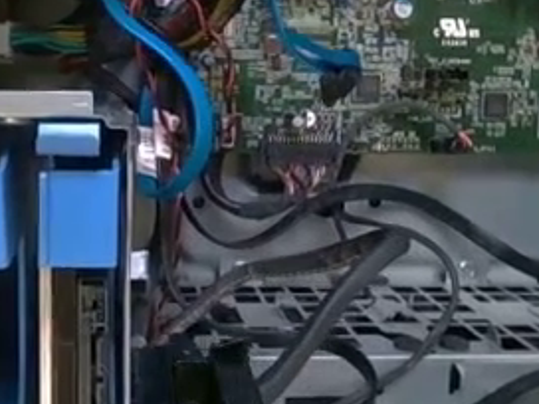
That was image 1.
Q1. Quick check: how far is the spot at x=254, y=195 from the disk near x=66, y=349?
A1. 6.2 inches.

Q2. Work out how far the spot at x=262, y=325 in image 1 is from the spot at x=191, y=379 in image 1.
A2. 6.7 inches.

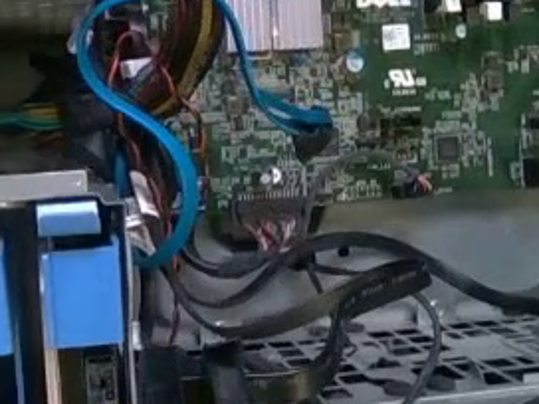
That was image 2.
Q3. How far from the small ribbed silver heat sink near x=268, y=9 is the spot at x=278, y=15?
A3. 0.2 inches.

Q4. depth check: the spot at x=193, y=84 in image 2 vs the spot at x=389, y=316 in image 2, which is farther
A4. The spot at x=389, y=316 in image 2.

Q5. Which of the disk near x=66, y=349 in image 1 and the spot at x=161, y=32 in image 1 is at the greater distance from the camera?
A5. The spot at x=161, y=32 in image 1.

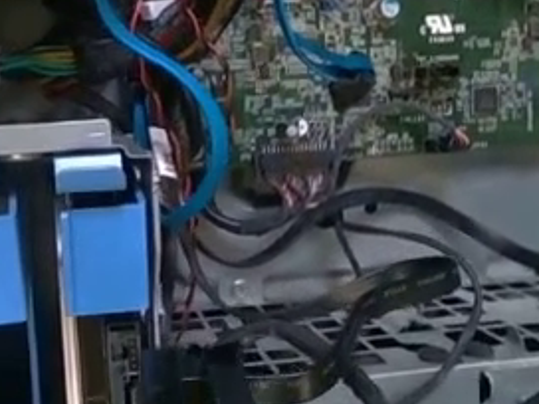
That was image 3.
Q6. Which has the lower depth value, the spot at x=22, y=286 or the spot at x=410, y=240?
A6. The spot at x=22, y=286.

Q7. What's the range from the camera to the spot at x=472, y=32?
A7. 14.1 inches.

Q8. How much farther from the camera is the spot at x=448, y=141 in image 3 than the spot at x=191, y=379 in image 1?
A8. 7.9 inches.

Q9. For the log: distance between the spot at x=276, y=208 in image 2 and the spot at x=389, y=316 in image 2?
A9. 3.3 inches.

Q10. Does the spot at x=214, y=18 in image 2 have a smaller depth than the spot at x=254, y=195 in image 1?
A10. Yes.

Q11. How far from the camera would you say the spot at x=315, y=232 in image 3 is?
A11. 14.1 inches.

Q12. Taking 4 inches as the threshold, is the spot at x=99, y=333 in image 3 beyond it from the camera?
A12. Yes.

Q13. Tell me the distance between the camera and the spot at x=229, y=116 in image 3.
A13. 13.0 inches.

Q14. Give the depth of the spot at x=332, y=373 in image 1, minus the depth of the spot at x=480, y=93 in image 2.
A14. -3.9 inches.

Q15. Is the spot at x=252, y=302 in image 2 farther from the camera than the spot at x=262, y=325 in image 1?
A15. Yes.

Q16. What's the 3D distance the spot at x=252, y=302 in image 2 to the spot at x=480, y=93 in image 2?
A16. 5.7 inches.

